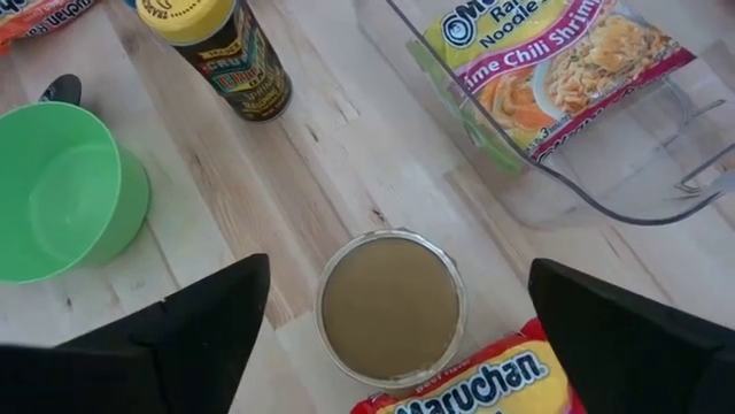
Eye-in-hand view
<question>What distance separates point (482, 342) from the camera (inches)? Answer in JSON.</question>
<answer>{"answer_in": 9.5}</answer>
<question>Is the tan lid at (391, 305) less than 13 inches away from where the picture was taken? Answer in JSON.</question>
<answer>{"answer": true}</answer>
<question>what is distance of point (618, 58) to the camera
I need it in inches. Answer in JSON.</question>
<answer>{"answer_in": 8.5}</answer>
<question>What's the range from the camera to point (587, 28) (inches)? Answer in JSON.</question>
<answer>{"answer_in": 8.8}</answer>
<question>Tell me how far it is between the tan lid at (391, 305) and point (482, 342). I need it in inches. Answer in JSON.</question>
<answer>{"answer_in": 5.1}</answer>
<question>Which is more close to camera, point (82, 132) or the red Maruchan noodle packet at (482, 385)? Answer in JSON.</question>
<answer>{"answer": "red Maruchan noodle packet at (482, 385)"}</answer>
